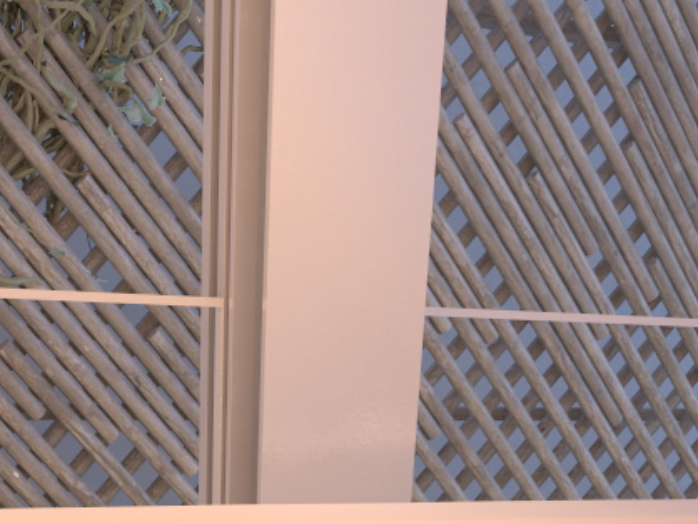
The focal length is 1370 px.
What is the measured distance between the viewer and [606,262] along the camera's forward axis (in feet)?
11.5

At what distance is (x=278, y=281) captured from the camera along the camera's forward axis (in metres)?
1.25

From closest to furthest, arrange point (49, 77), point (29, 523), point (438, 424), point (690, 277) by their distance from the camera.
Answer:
1. point (29, 523)
2. point (49, 77)
3. point (438, 424)
4. point (690, 277)

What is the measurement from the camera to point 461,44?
476 centimetres

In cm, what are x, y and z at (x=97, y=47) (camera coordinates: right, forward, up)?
(-45, 284, 34)

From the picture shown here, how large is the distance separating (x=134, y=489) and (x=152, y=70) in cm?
73

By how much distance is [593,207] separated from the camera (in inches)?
136

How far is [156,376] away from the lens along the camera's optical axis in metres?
2.90

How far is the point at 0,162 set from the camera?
281 centimetres

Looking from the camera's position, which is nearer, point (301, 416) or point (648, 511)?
point (648, 511)

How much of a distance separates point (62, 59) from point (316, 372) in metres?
1.69

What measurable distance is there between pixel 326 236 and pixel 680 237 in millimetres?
2457

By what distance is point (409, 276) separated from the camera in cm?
131

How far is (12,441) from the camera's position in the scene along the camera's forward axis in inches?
108

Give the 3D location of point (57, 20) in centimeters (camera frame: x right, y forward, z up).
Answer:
(-49, 271, 37)

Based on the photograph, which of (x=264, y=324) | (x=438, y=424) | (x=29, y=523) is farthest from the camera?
(x=438, y=424)

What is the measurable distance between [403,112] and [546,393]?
2176 millimetres

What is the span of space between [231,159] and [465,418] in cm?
215

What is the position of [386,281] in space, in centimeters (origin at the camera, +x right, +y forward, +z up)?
(3, 130, -2)

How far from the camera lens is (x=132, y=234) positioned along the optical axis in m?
2.88

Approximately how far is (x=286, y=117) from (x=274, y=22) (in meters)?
0.06

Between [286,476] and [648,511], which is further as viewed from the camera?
[286,476]

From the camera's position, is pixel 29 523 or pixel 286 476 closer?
pixel 29 523
